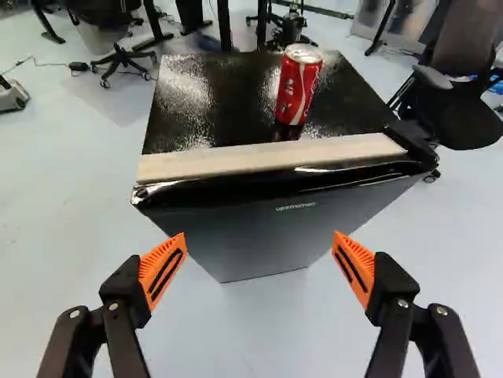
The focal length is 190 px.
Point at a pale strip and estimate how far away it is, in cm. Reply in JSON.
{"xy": [268, 160], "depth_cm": 28.9}
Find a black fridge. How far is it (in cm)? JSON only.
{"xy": [251, 227], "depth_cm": 37.0}
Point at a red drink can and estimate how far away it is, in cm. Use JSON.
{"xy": [299, 85], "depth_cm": 27.2}
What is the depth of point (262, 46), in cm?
207.4
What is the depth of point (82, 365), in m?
0.089
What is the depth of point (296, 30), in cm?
184.5
